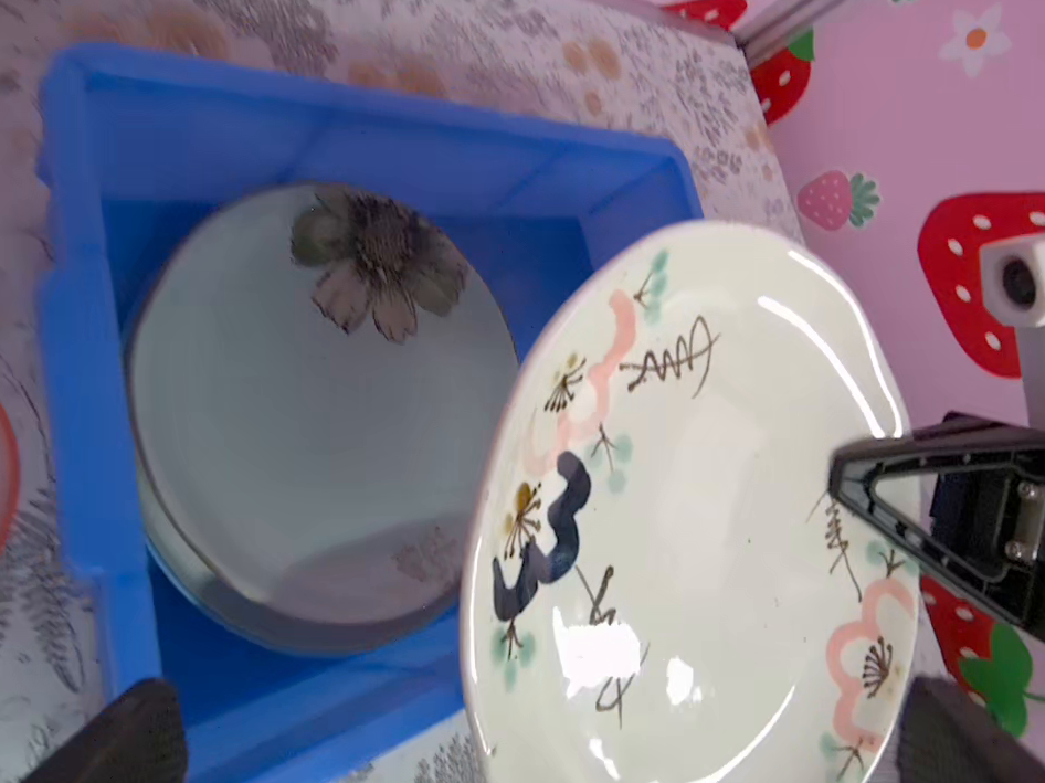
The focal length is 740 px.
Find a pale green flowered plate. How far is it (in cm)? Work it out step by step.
Position in the image: (310, 425)
Edge pixels: (246, 636), (370, 191)
Span in the image = sqrt((370 - 246)^2 + (636 - 191)^2) = 462 px
Physical span ≈ 20.2 cm
Distance = focal length * physical span / span in the image = 740 * 20.2 / 462 = 32.4 cm
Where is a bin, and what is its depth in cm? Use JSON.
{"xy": [91, 287], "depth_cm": 23.6}
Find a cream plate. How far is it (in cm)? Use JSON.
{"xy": [677, 573], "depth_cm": 23.5}
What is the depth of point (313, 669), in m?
0.329
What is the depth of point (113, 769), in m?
0.079
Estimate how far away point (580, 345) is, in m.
0.209
